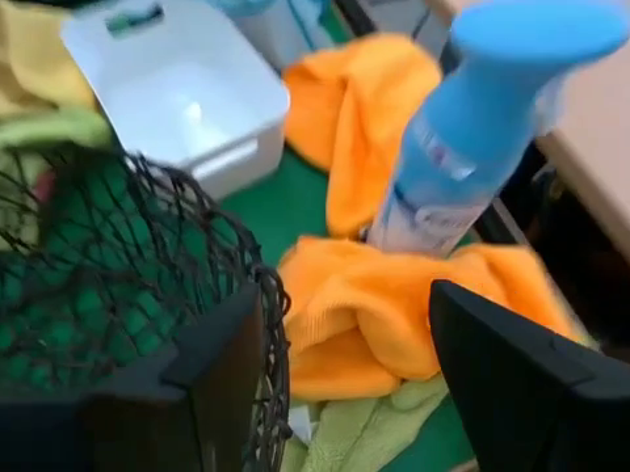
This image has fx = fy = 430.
Depth aside, aligning with the orange towel at (355, 321) needs a move of 0.020 m right and 0.084 m down.
With respect to the fingers, the cloth at (361, 84) is located on the right.
The remaining forward travel before the fingers are even with the cloth at (361, 84) is 0.309 m.
To face the blue-capped bottle at (524, 39) head-on, the hand should translate 0.074 m right and 0.069 m up.
In gripper coordinates, the vertical delta from the gripper's pointing axis to the cloth at (361, 84) is 0.048 m up.
